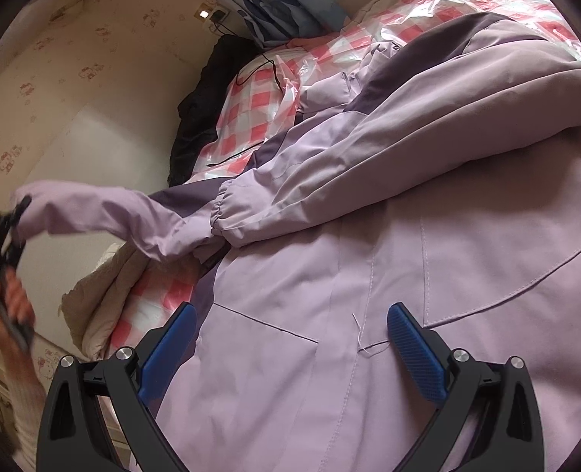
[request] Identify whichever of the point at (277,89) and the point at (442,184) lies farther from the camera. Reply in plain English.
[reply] The more distant is the point at (277,89).
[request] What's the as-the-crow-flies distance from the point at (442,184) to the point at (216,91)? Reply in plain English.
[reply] Around 796 millimetres.
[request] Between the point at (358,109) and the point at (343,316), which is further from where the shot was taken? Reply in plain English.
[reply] The point at (358,109) is the more distant one.
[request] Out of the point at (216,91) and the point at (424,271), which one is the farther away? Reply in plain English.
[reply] The point at (216,91) sits farther back.
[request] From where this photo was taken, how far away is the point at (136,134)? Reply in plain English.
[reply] That's 736 millimetres.
